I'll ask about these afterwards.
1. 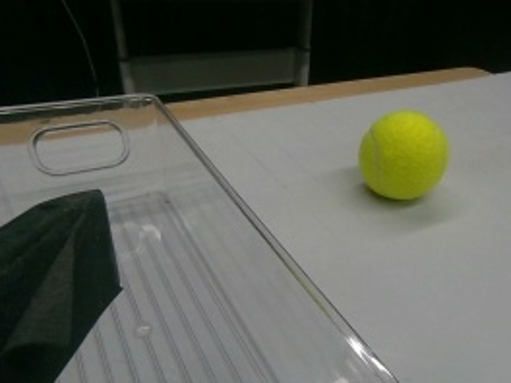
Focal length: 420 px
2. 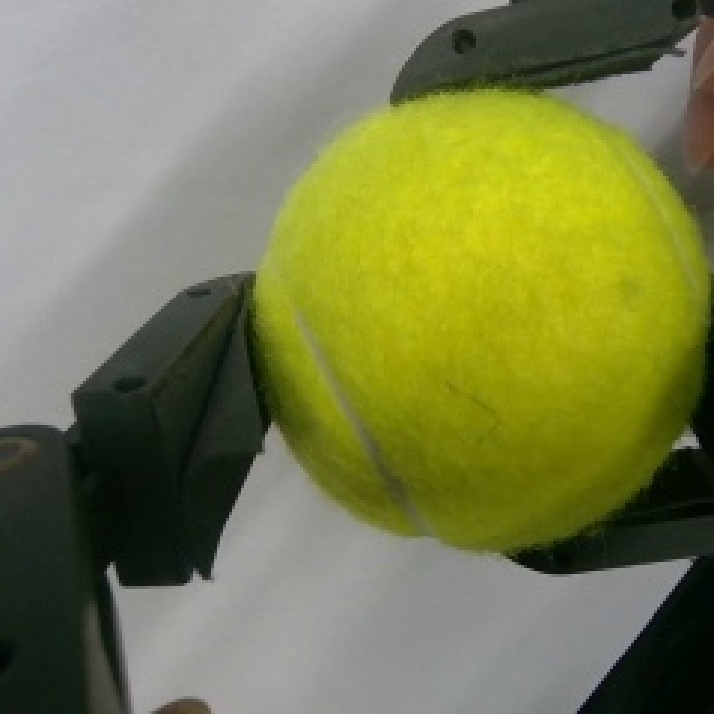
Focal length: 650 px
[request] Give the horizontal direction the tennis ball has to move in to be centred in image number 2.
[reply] left
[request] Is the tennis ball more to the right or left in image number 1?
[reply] right
